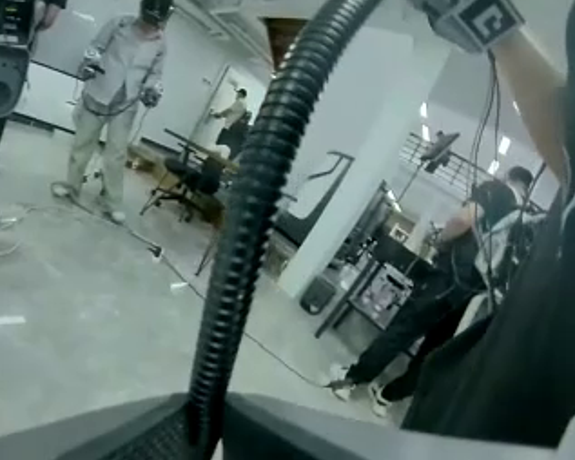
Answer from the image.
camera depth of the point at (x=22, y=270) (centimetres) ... 74
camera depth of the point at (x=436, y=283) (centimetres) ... 144
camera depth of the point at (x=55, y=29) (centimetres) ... 129
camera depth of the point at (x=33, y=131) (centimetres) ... 233
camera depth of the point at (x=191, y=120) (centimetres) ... 451
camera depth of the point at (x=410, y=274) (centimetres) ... 164
